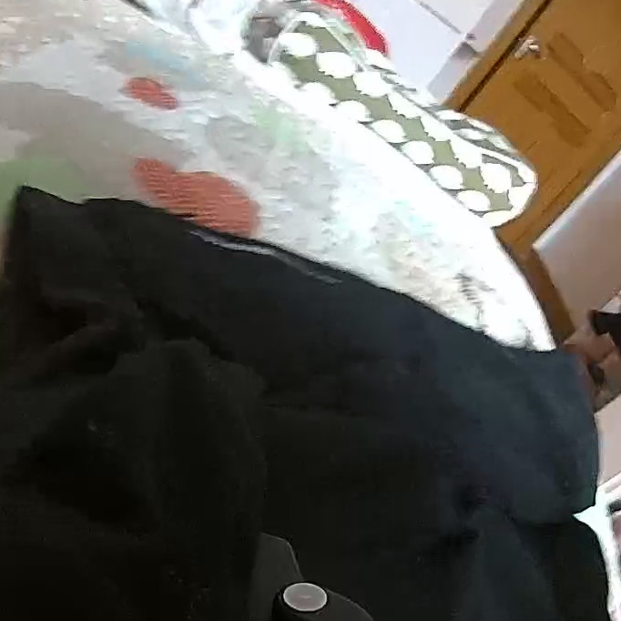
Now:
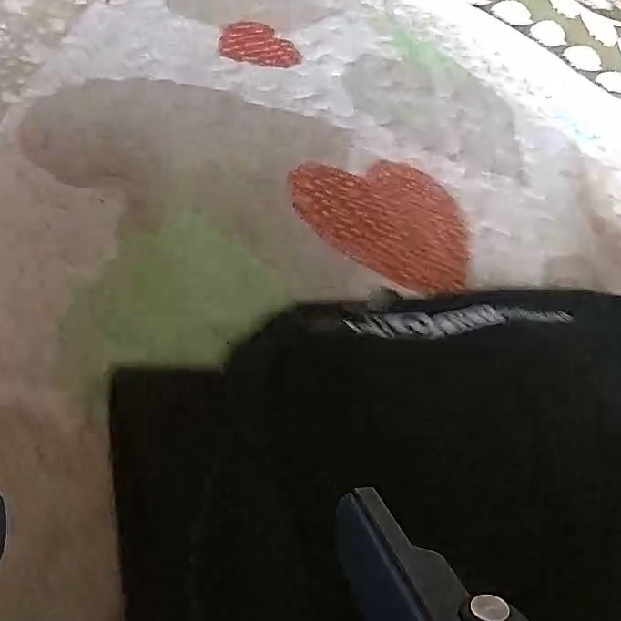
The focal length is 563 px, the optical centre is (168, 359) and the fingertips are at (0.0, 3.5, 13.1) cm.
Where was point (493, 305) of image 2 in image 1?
[263, 248]
